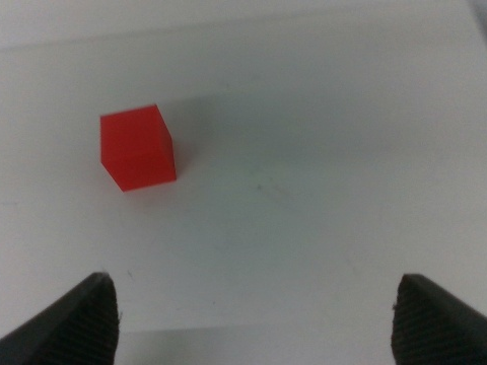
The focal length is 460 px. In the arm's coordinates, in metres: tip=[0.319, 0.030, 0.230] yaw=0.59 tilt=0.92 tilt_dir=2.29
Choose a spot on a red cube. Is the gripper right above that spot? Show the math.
Red cube: at (137, 148)
Where the gripper would land: below the picture
Error right in the picture ~ -0.113 m
Error up in the picture ~ 0.180 m
Picture right, in the arm's axes = (cos(yaw), sin(yaw)) = (cos(0.59), sin(0.59)) = (0.831, 0.556)
Picture up, in the arm's axes = (-sin(yaw), cos(yaw)) = (-0.556, 0.831)
Move = error right * picture right + error up * picture up = -0.113 * (0.831, 0.556) + 0.180 * (-0.556, 0.831) = (-0.194, 0.087) m
Goal = tip + move = (0.319, 0.030) + (-0.194, 0.087) = (0.125, 0.117) m
Distance to move = sqrt((-0.194)**2 + 0.087**2) = 0.213 m
Lined up (within 0.02 m)? 0.213 >= 0.02, so no
